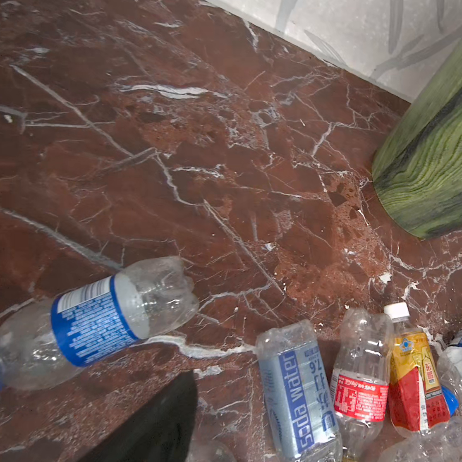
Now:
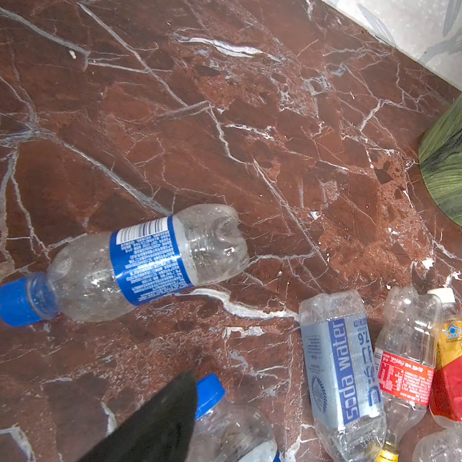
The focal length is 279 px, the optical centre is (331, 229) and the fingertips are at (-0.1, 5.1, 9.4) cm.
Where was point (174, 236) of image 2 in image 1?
[116, 297]
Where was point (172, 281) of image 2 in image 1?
[117, 340]
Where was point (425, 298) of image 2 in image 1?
[376, 318]
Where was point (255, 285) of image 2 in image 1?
[211, 324]
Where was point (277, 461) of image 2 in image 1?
out of view
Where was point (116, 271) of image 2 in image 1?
[59, 340]
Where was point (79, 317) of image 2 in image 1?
[26, 387]
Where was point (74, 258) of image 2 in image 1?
[14, 332]
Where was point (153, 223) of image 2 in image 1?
[95, 285]
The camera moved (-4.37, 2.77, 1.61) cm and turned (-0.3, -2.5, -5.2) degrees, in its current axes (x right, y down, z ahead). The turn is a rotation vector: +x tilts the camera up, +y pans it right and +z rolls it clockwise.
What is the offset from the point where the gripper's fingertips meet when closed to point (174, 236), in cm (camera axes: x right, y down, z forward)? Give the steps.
Match in image 1: (116, 297)
Lens distortion: small
Without the rotation = (116, 297) rotated by (0.3, 2.5, 5.2) degrees = (130, 275)
Parallax in x = 130 - 174 = -44 px
Pixels from centre = 130 - 331 = -201 px
Depth = (focal length * move right - pixels from centre * move ahead) / parallax = (279 * (-4.37) - (-201) * 1.61) / (-44) = (-1219.23 - (-323.61)) / (-44) = -895.62 / (-44) = 20.4 cm
Right of the camera = (x - centre x) * depth / focal length = (174 - 331) * 20.4 / 279 = -11.5 cm
Down from the camera = (y - centre y) * depth / focal length = (236 - 229) * 20.4 / 279 = 0.5 cm
From the fingertips = (right, down, depth) - fingertips = (-11.5, 0.5, 20.4) - (-0.1, 5.1, 9.4) = (-11.4, -4.6, 11.0) cm
Between the fingers? no
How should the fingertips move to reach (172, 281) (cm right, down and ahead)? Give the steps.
Match in image 1: (117, 340)
Lens distortion: small
Without the rotation = (117, 340) rotated by (0.3, 2.5, 5.2) degrees = (127, 316)
Parallax in x = 127 - 172 = -45 px
Pixels from centre = 127 - 331 = -204 px
Depth = (focal length * move right - pixels from centre * move ahead) / parallax = (279 * (-4.37) - (-204) * 1.61) / (-45) = (-1219.23 - (-328.44)) / (-45) = -890.79 / (-45) = 19.8 cm
Right of the camera: about -11.3 cm
Down from the camera: about 3.4 cm
From the fingertips = (right, down, depth) - fingertips = (-11.3, 3.4, 19.8) - (-0.1, 5.1, 9.4) = (-11.2, -1.7, 10.4) cm
Between the fingers? no
